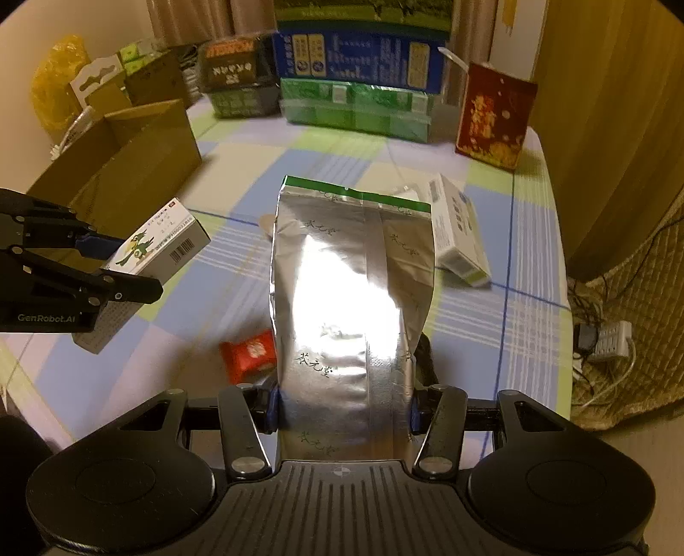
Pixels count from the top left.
**Question:** Checking: how far is the silver foil pouch near (350, 299) from my camera right now? Tell me briefly.
**Answer:** It's roughly 11.6 cm from the lens.

**Question:** Checking: how far is the spot at pixel (492, 56) from my camera right now? Tell me briefly.
**Answer:** It's roughly 95.9 cm from the lens.

**Question:** Checking: how far is the spot at pixel (234, 299) from my camera right now? Tell me briefly.
**Answer:** It's roughly 33.8 cm from the lens.

**Question:** Checking: how far is the open cardboard box near (119, 171) from my camera right now? Tell me briefly.
**Answer:** It's roughly 32.3 cm from the lens.

